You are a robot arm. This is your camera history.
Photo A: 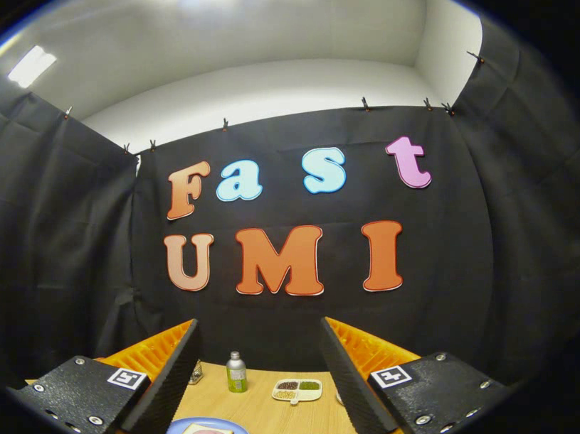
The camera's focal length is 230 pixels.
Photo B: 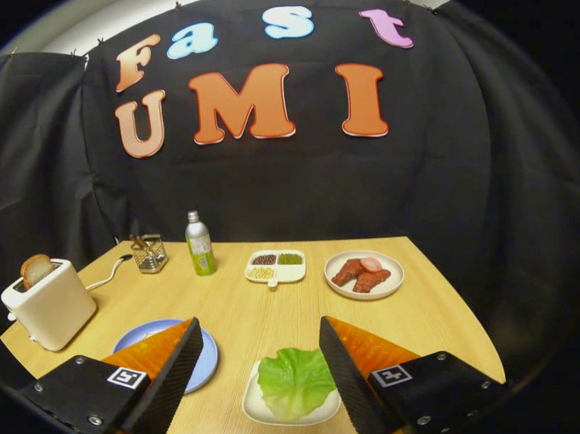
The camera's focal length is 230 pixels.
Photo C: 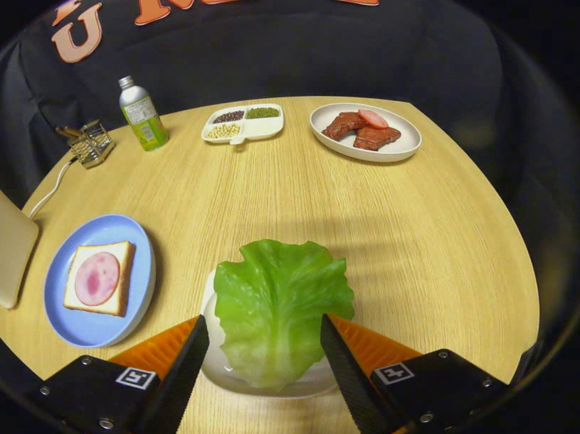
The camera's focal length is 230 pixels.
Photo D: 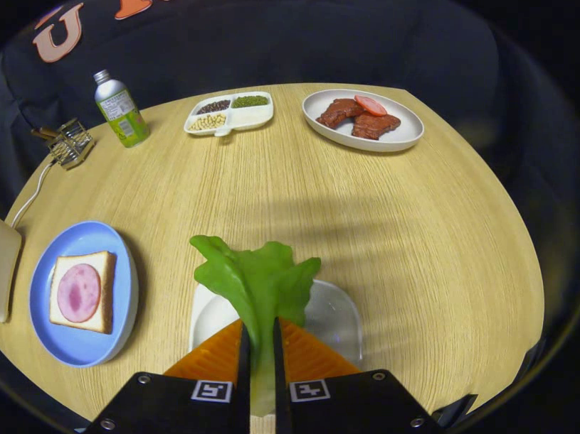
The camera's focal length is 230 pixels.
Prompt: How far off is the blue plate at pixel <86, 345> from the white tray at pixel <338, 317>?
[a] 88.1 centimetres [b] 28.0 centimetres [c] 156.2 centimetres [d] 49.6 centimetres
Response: [b]

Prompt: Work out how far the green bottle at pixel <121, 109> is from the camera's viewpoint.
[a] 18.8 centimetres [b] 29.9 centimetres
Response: [b]

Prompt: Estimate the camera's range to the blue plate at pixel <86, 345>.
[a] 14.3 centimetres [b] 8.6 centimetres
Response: [a]

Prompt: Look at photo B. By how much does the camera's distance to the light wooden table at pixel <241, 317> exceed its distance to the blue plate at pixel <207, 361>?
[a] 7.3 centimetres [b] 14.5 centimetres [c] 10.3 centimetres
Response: [b]

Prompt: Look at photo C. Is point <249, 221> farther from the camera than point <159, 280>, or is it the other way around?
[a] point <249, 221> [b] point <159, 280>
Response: [a]

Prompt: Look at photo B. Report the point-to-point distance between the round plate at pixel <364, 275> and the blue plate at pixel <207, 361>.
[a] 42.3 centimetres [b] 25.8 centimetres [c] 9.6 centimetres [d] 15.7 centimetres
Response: [a]

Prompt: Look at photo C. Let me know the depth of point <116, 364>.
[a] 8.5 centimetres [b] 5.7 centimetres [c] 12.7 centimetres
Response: [b]

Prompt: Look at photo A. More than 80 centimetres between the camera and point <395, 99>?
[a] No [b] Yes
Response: [b]

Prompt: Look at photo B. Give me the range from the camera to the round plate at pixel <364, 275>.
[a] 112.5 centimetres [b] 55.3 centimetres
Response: [b]

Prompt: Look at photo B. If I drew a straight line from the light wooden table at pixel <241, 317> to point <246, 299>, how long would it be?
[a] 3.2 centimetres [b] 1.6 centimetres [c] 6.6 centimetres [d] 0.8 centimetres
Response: [c]

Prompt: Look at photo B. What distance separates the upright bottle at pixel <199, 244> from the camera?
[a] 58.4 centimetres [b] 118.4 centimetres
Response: [a]

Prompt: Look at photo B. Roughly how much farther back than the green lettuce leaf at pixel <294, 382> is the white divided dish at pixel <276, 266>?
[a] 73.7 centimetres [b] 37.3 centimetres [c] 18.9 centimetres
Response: [b]

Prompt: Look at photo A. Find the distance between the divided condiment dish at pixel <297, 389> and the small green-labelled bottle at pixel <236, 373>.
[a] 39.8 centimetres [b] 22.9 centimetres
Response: [b]

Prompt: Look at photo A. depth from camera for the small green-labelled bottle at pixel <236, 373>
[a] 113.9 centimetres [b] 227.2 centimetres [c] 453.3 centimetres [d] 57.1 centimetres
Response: [d]

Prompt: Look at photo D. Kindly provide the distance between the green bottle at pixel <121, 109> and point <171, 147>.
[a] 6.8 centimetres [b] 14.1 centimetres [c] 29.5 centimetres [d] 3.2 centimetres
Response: [b]

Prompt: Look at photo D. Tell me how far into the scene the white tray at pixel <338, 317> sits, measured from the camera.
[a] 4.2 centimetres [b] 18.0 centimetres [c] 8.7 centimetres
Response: [b]

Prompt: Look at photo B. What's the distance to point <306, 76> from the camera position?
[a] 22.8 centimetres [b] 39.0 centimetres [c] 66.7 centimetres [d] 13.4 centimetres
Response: [c]

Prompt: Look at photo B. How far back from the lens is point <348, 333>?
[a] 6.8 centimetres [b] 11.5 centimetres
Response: [b]

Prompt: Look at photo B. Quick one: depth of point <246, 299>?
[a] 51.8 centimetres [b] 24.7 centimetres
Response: [a]

